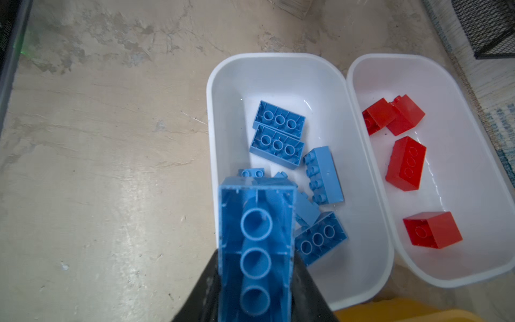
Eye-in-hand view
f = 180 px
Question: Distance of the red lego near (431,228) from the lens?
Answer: Roughly 212mm.

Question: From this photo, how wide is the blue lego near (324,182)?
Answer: Roughly 32mm.

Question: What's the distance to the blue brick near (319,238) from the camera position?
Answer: Roughly 205mm.

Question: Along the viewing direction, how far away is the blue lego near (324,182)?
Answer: Roughly 212mm.

